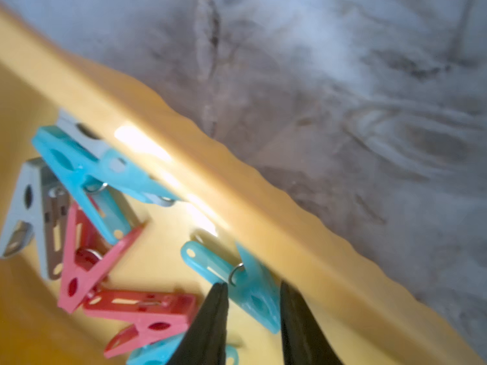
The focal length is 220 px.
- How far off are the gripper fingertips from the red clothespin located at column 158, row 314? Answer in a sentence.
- From the fingertips, the distance to the red clothespin located at column 158, row 314 comes to 4.7 cm.
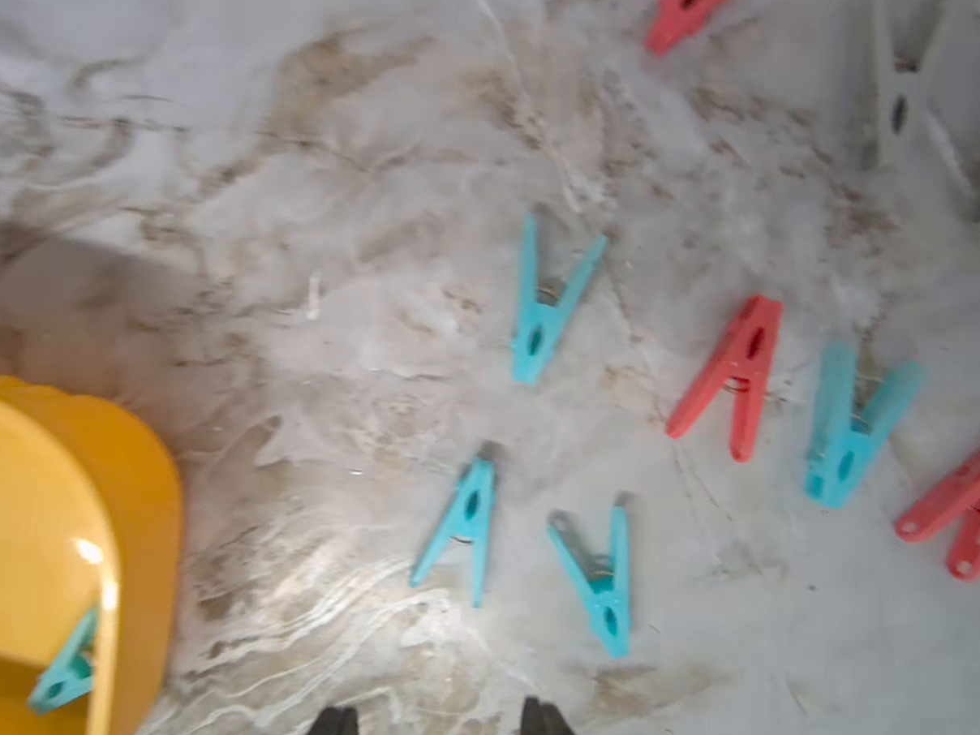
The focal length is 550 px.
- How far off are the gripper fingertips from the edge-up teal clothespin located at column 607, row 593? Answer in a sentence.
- From the fingertips, the distance to the edge-up teal clothespin located at column 607, row 593 comes to 13.5 cm.
